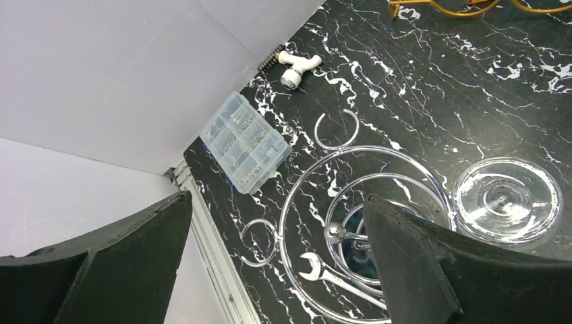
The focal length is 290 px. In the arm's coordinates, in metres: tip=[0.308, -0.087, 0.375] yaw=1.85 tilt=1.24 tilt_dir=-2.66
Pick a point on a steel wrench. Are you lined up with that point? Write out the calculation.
Steel wrench: at (322, 273)
Going straight down, the gripper lands at: (395, 237)
Error right in the picture ≈ -0.121 m
Error up in the picture ≈ -0.054 m
Picture right, in the arm's axes = (cos(yaw), sin(yaw)) = (cos(1.85), sin(1.85)) = (-0.276, 0.961)
Picture up, in the arm's axes = (-sin(yaw), cos(yaw)) = (-0.961, -0.276)
Move = error right · picture right + error up · picture up = -0.121 · (-0.276, 0.961) + (-0.054) · (-0.961, -0.276) = (0.085, -0.101) m
Goal = tip + move = (0.308, -0.087) + (0.085, -0.101) = (0.393, -0.188) m
Distance to move = √(0.085² + (-0.101)²) = 0.132 m
Lined up (within 0.02 m)? 0.132 ≥ 0.02, so no
